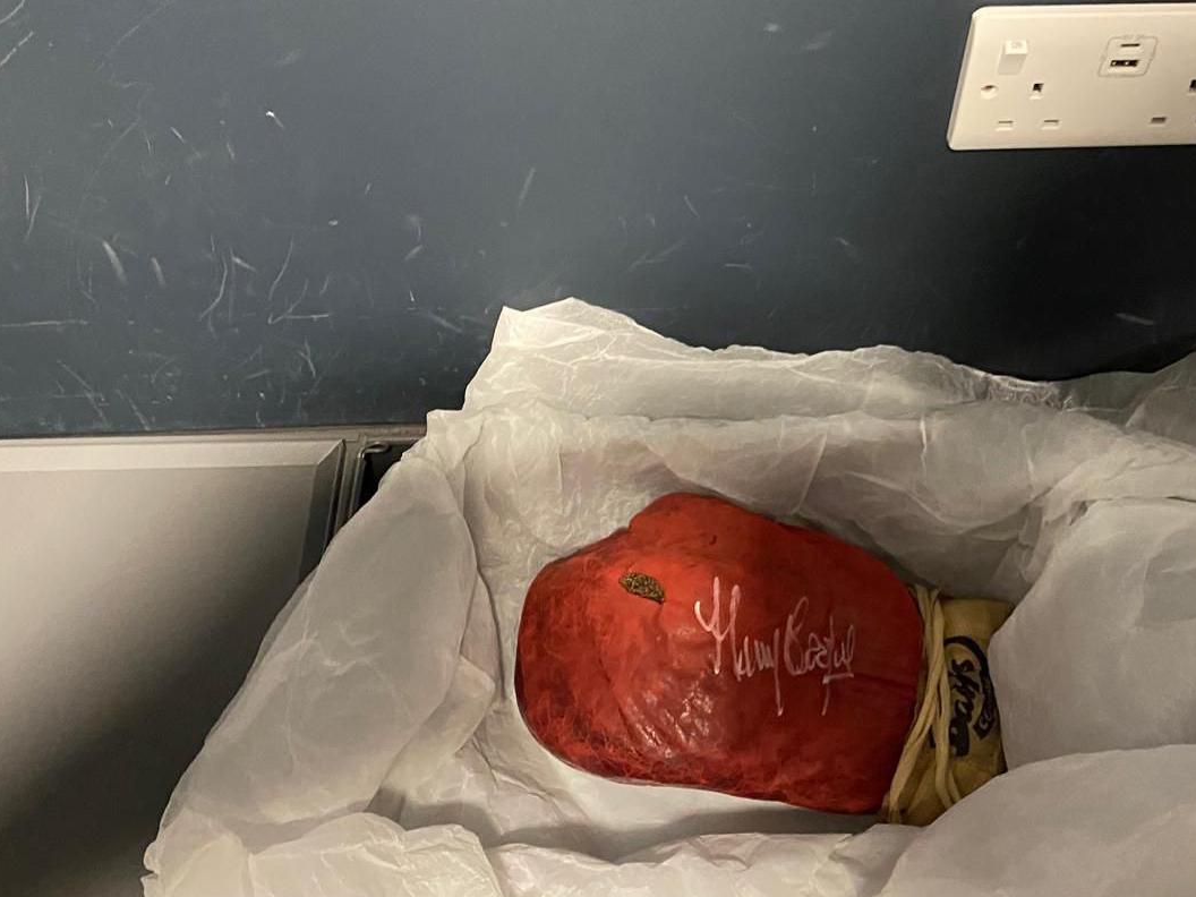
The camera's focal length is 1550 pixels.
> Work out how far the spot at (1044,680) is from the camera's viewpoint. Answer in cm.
approx. 73 cm
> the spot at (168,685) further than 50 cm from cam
yes
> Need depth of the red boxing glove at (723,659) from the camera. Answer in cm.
approx. 73 cm
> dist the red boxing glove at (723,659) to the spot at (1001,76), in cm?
approx. 29 cm
